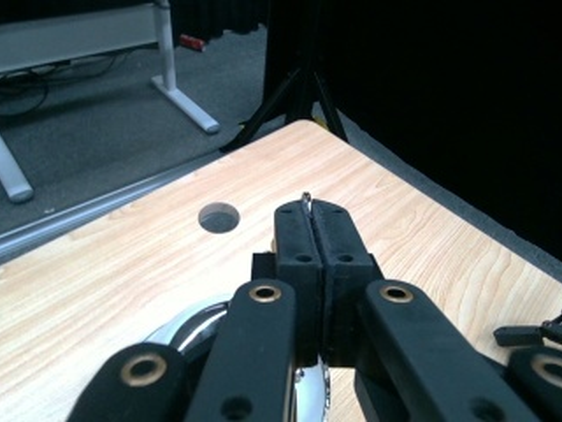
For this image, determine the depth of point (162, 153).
Point (162, 153) sits about 150.0 centimeters away.
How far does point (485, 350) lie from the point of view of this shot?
Roughly 38.9 centimeters from the viewpoint.
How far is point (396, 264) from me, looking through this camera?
44.8 centimeters, roughly.
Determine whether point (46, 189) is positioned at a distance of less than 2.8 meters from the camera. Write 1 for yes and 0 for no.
1
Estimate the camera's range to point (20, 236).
It's roughly 112.7 centimeters from the lens.
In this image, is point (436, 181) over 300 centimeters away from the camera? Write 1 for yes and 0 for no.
0
